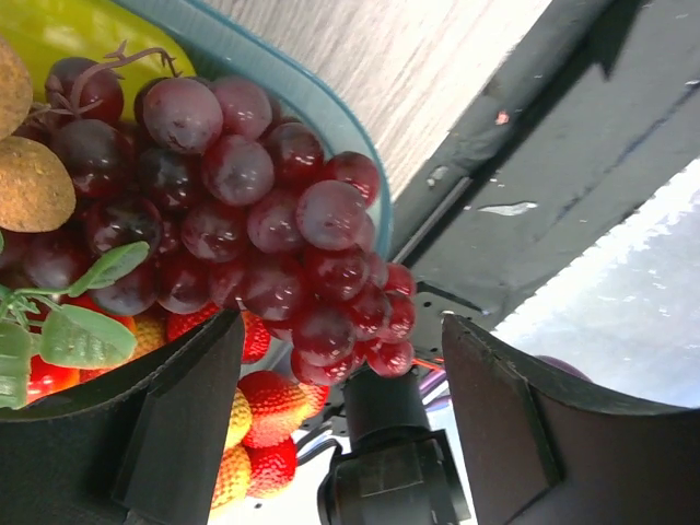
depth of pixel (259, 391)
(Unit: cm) 19.8 centimetres
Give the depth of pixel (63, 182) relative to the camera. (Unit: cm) 9.9 centimetres
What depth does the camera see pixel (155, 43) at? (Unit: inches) 5.5 inches
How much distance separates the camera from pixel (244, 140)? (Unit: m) 0.125 metres
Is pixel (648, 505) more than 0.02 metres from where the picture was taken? yes
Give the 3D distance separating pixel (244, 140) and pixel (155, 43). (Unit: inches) 2.1 inches
